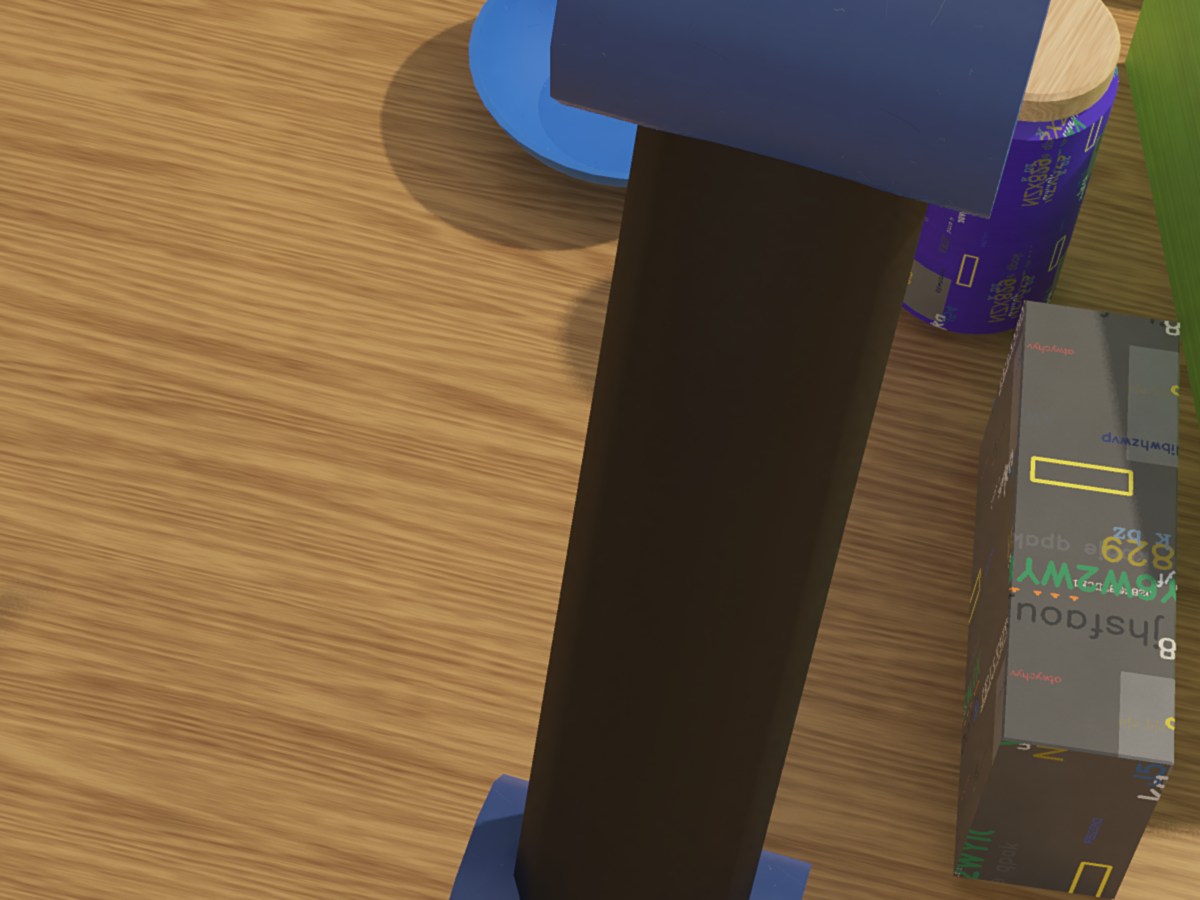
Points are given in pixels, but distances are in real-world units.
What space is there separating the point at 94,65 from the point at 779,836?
1.476ft

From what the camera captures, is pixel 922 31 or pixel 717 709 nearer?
pixel 922 31

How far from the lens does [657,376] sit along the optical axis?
737mm

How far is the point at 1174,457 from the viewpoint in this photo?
1.123m

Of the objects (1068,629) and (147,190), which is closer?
(1068,629)

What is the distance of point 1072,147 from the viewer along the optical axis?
1182mm

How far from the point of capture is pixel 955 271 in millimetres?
1237

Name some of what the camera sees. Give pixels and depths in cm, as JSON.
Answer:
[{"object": "box", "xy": [1072, 604], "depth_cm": 108.2}]

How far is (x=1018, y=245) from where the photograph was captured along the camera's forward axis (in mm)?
1222

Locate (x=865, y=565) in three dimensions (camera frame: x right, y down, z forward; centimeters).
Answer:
(10.1, 4.4, 120.1)

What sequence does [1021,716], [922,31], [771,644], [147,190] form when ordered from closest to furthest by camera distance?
1. [922,31]
2. [771,644]
3. [1021,716]
4. [147,190]

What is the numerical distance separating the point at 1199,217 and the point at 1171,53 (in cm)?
8.2

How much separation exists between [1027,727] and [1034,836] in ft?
0.201

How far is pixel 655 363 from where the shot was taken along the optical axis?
0.736 m

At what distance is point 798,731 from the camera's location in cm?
115.5

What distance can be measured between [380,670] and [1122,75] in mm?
443

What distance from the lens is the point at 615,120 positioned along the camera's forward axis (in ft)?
4.331

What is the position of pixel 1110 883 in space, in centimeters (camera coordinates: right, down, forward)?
(18.0, 15.3, 111.5)
